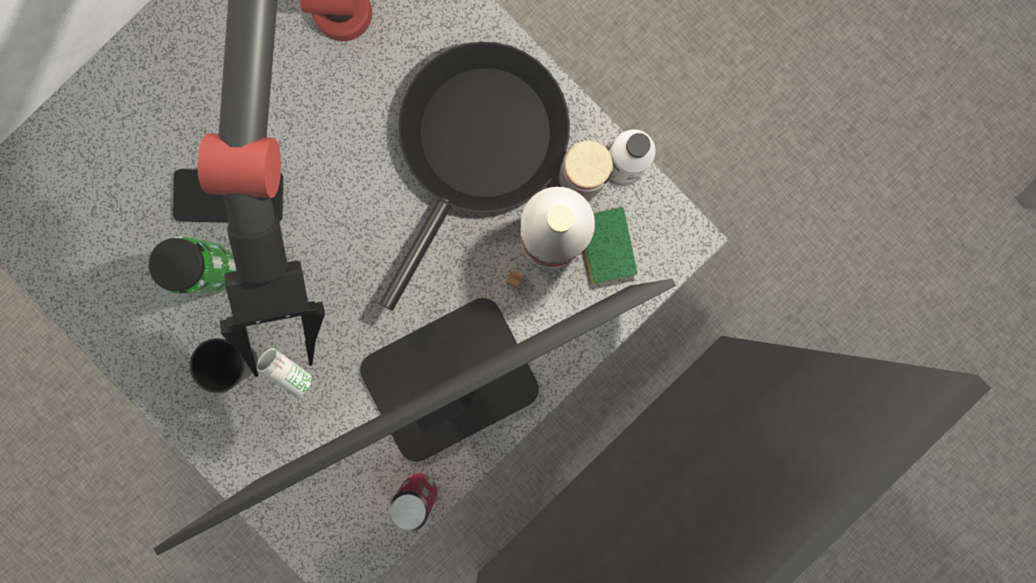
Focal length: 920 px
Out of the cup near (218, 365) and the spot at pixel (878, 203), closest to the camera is the cup near (218, 365).
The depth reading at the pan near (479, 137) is 1.32 meters.
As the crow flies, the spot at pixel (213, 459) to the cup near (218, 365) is 0.14 meters.
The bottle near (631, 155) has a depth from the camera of 1.17 meters.
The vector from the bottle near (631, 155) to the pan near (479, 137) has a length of 0.26 meters.
